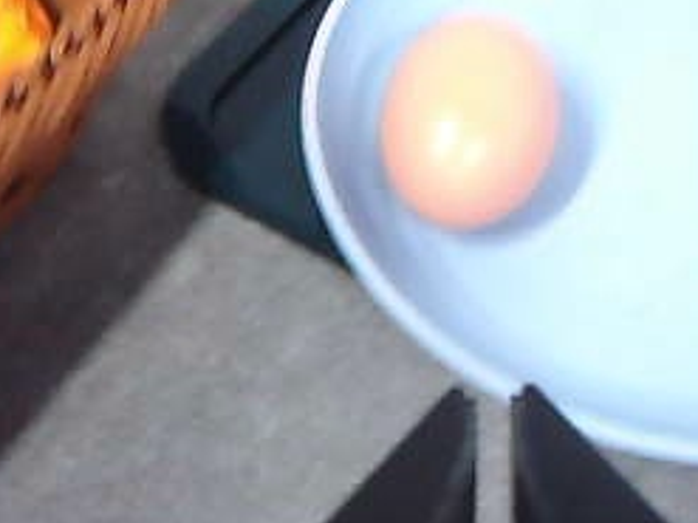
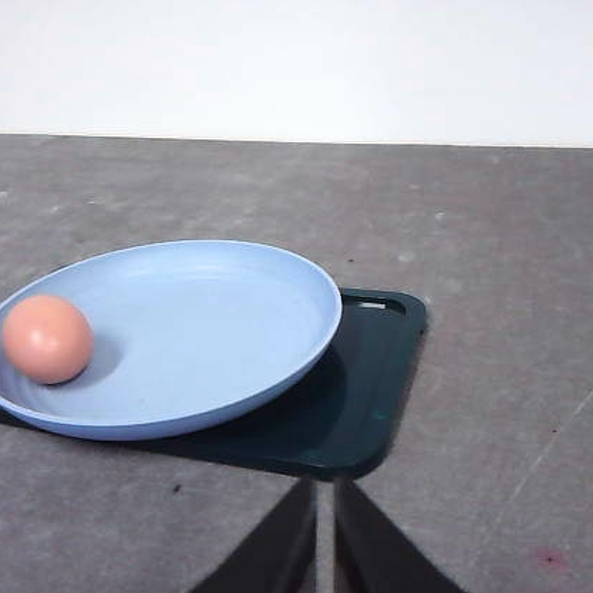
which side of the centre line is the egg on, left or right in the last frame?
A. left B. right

A.

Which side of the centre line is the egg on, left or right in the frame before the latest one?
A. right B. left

A.

